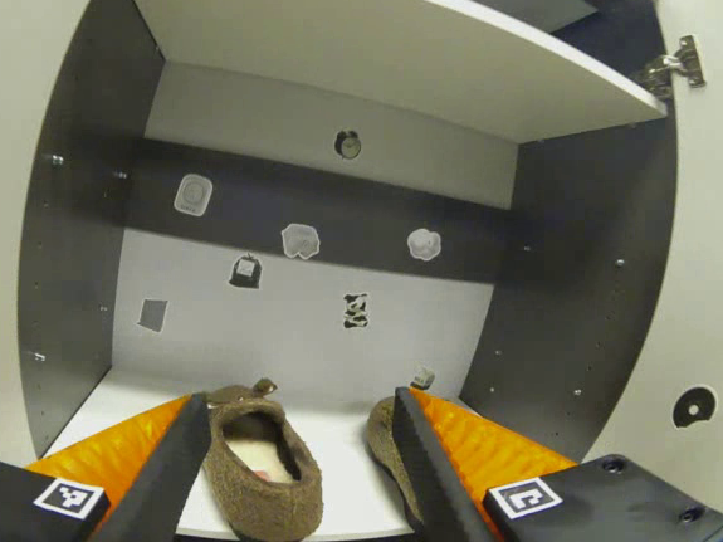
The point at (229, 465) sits 0.236 metres from the camera.
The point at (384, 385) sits 0.586 metres from the camera.
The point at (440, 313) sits 0.584 metres from the camera.
